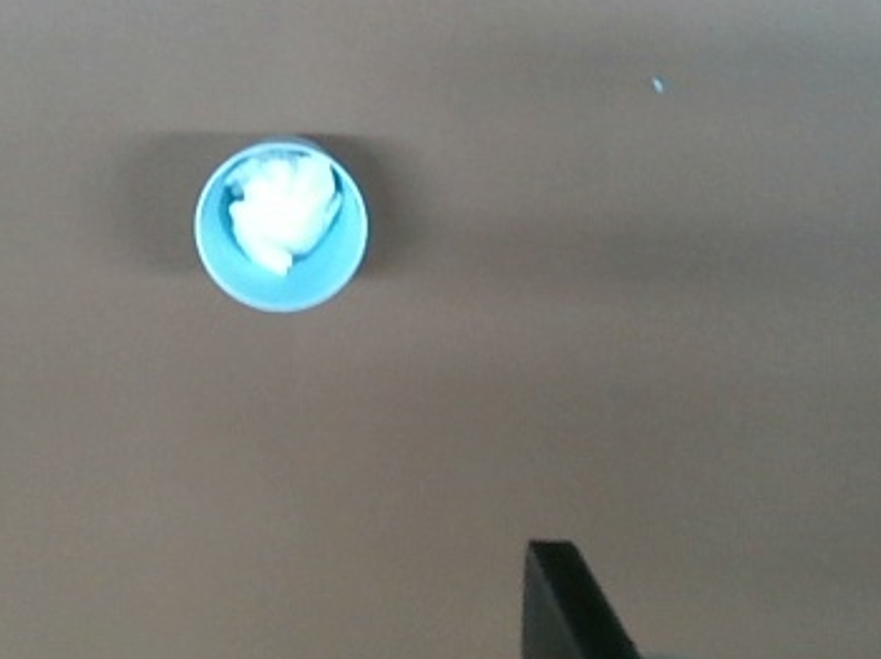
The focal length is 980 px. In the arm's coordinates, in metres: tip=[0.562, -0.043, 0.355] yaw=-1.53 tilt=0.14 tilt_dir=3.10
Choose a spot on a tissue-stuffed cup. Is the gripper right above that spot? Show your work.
Tissue-stuffed cup: at (283, 225)
Spot straight below the gripper: (285, 200)
Error right in the picture ≈ -0.002 m
Error up in the picture ≈ -0.013 m
Picture right, in the arm's axes = (cos(yaw), sin(yaw)) = (cos(-1.53), sin(-1.53)) = (0.041, -0.999)
Picture up, in the arm's axes = (-sin(yaw), cos(yaw)) = (0.999, 0.041)
Move = error right × picture right + error up × picture up = -0.002 × (0.041, -0.999) + (-0.013) × (0.999, 0.041) = (-0.013, 0.001) m
Goal = tip + move = (0.562, -0.043) + (-0.013, 0.001) = (0.549, -0.042) m
Length of the move = √((-0.013)² + 0.001²) = 0.013 m
Lined up (within 0.02 m)? 0.013 < 0.02, so yes
